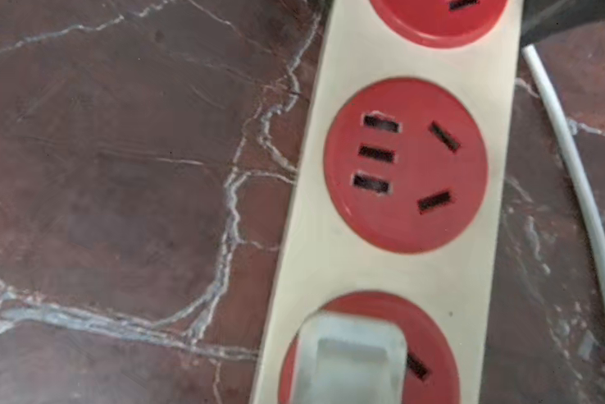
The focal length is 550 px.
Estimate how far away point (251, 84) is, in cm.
15.4
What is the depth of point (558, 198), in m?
0.164
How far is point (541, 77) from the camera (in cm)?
16.9
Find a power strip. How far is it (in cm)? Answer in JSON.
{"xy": [402, 29], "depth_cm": 12.9}
